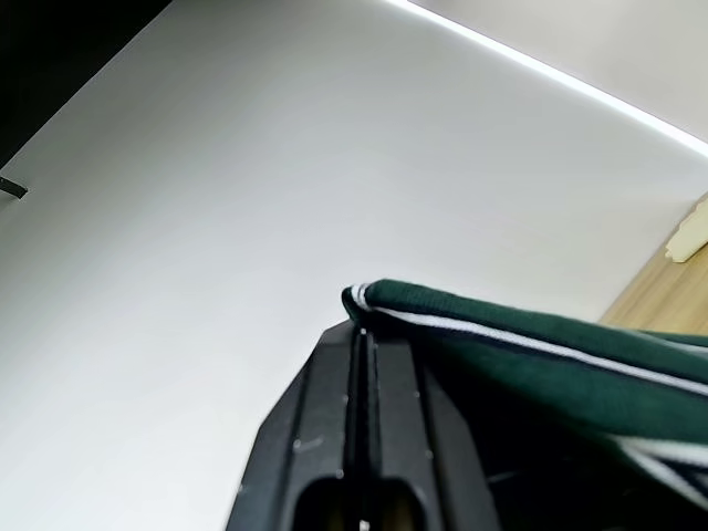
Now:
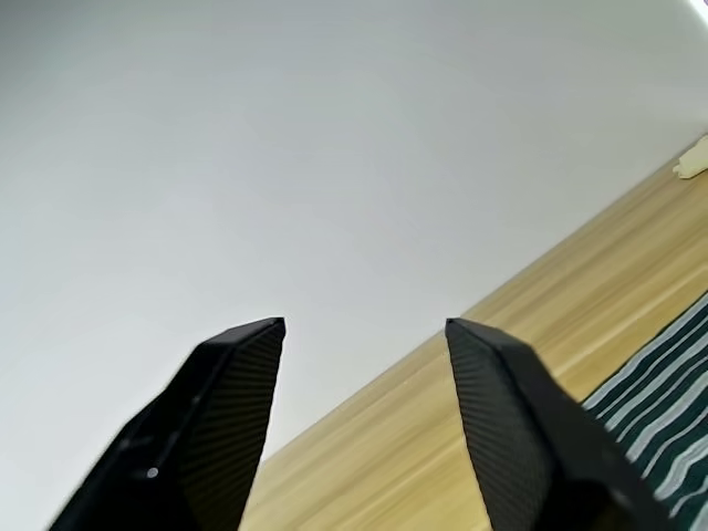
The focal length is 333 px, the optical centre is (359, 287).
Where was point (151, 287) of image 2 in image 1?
[178, 450]
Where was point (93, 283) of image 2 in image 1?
[126, 454]
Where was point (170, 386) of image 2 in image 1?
on the gripper
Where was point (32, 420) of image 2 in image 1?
out of view
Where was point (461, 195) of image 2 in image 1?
hidden
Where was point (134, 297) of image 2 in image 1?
[163, 463]
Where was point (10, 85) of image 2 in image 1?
[65, 286]
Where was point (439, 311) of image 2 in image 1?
hidden
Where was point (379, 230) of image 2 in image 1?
hidden
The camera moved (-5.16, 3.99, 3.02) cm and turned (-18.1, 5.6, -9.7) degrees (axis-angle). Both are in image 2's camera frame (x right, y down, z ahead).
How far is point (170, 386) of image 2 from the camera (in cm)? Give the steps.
Match in image 1: it moves with the camera, so can't triangulate
Depth by eye ≈ 6.2 cm
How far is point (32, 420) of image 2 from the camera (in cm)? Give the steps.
Match in image 1: out of view, so can't triangulate
Depth by eye ≈ 71.4 cm
